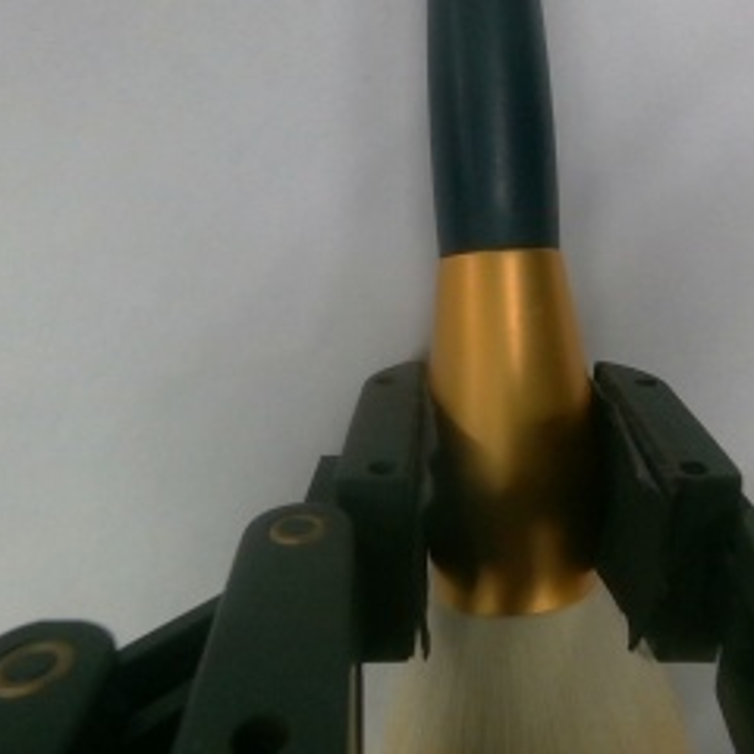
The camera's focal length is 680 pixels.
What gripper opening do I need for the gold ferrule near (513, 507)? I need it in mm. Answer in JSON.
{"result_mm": 18}
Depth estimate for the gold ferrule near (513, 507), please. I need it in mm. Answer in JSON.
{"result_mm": 79}
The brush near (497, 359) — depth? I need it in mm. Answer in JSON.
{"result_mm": 77}
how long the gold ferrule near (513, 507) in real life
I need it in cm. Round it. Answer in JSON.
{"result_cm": 4}
